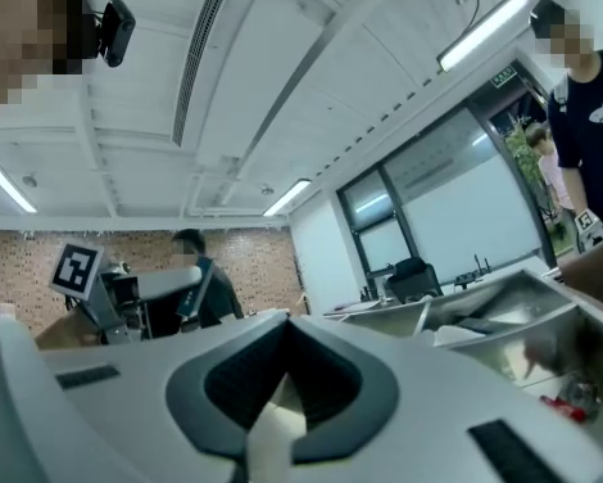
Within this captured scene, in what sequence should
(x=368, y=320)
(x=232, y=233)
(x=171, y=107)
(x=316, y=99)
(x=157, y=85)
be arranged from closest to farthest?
(x=368, y=320) → (x=157, y=85) → (x=171, y=107) → (x=316, y=99) → (x=232, y=233)

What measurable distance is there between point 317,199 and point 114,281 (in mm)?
3690

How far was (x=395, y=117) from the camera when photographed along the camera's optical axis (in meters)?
2.318

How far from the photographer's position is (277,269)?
13.630 feet

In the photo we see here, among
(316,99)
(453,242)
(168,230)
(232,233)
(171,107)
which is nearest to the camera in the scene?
(171,107)

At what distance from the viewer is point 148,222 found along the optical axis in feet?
9.971

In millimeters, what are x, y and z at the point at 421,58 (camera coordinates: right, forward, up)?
(1430, 1465, 2027)

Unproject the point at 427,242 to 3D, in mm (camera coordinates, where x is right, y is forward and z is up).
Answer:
(1855, 2620, -47)

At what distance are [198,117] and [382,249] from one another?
3138 millimetres

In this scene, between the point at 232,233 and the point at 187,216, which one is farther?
the point at 232,233

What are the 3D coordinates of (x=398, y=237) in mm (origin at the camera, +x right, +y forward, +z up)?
(1532, 2936, 46)

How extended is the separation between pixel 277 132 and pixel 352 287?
263.1 centimetres

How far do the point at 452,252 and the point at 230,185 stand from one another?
3.417m

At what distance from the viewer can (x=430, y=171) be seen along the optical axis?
8.112ft

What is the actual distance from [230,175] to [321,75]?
1.831m

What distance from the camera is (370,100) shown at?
6.671ft

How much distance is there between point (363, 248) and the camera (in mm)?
3434

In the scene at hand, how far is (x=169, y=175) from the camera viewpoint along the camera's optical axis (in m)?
2.367

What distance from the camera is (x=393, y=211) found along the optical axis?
115.72 inches

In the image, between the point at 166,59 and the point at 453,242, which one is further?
the point at 453,242

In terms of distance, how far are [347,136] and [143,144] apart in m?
2.773

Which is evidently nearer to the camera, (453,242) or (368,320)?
(368,320)

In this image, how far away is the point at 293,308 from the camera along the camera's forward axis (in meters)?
3.993
